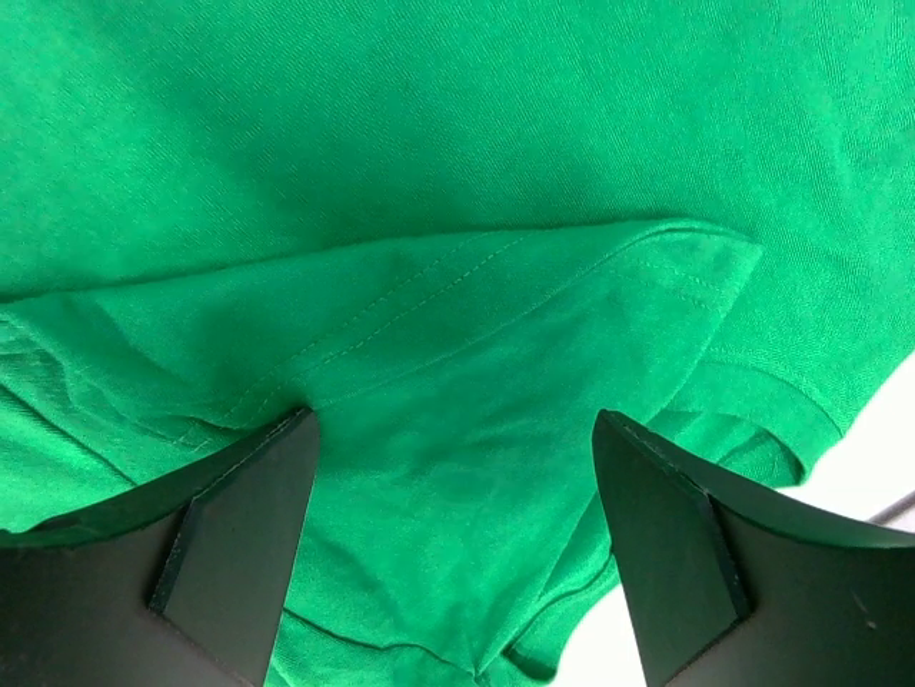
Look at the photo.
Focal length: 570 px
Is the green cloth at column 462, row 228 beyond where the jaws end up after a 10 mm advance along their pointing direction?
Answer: Yes.
